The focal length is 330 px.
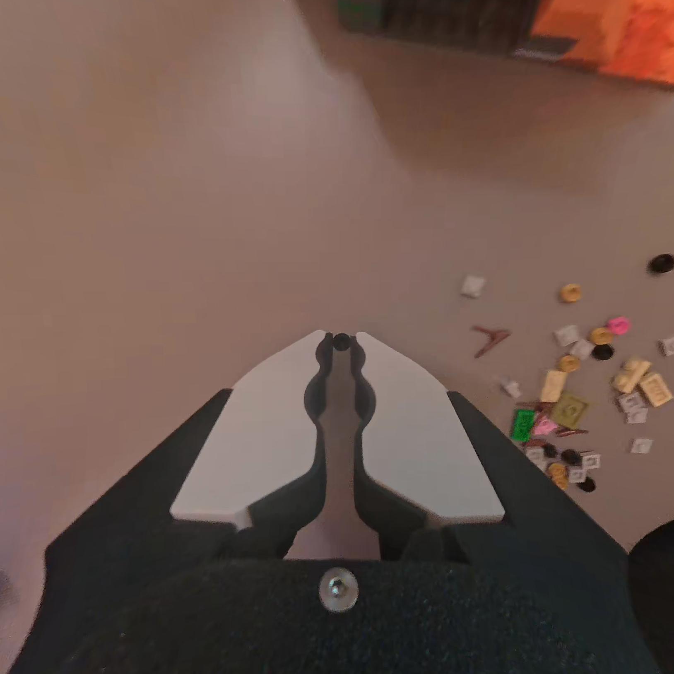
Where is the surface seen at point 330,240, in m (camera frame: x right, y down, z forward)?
(-0.003, -0.041, 0.150)

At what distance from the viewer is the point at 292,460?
0.072 m

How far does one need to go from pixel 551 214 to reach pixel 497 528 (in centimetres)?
13.4

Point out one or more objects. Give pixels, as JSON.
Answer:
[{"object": "tiny round black plastic stud", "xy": [340, 342]}]

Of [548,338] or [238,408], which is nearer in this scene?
[238,408]

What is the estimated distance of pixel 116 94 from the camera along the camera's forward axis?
0.463 feet

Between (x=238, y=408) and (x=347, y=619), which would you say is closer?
(x=347, y=619)

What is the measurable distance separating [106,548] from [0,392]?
186mm

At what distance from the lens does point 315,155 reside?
0.142 m

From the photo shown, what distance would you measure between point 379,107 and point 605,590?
0.158 meters

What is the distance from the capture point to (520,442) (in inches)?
6.61

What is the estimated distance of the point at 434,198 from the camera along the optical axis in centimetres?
14.3

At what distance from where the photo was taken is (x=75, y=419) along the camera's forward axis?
18.0 centimetres

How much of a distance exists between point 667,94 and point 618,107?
0.68 inches

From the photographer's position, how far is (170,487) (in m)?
0.066

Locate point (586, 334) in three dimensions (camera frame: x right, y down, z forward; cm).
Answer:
(11.6, -0.1, 15.3)

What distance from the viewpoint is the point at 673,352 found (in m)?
0.149

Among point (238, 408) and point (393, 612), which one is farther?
point (238, 408)
